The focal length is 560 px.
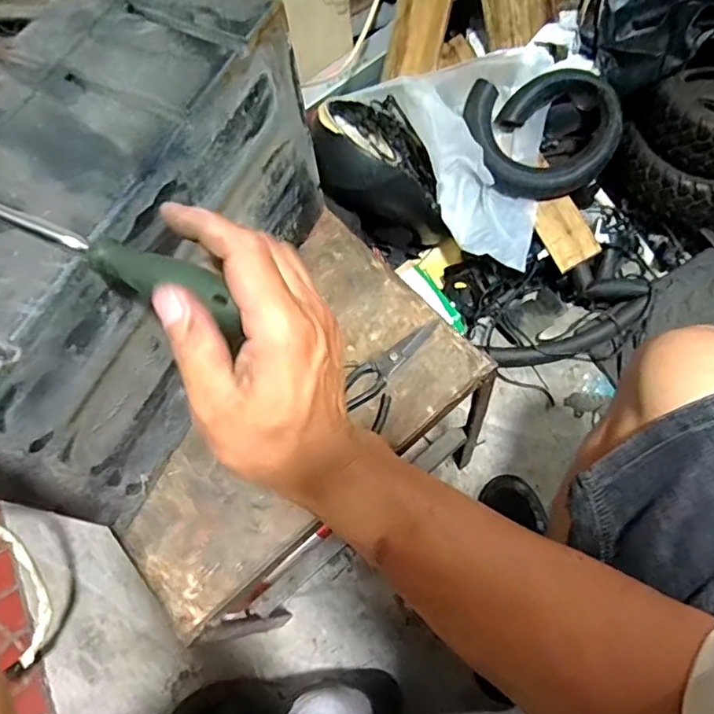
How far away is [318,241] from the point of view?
58.1 cm

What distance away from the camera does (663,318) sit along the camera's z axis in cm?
91.1

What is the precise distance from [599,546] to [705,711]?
196 millimetres

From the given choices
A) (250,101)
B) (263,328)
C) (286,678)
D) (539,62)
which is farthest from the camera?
(539,62)

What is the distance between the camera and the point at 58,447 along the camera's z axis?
0.360 metres

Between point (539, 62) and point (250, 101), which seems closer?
point (250, 101)

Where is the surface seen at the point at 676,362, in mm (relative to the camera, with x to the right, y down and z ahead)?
(234, 5, 404)

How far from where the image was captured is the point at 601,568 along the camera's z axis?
30.4 centimetres

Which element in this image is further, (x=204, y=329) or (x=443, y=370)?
(x=443, y=370)

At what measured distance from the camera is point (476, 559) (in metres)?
0.287

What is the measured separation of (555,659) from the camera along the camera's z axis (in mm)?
276

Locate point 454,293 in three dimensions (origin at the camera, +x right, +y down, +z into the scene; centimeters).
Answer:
(16.5, -10.6, 94.8)

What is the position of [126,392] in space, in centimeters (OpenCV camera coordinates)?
(-16.2, 2.6, 40.2)

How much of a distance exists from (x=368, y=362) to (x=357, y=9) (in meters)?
0.714

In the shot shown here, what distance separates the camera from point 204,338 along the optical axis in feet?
0.918

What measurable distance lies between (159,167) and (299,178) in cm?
18.6

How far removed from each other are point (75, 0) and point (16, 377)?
27.3 centimetres

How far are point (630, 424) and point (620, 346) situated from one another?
1.627ft

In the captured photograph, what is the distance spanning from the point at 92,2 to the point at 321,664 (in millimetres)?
757

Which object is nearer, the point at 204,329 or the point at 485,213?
the point at 204,329

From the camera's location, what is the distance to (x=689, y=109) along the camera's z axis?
81.3cm

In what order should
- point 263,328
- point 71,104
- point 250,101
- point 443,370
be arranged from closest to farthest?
point 263,328 < point 71,104 < point 250,101 < point 443,370

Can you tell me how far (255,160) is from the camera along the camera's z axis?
0.441 m
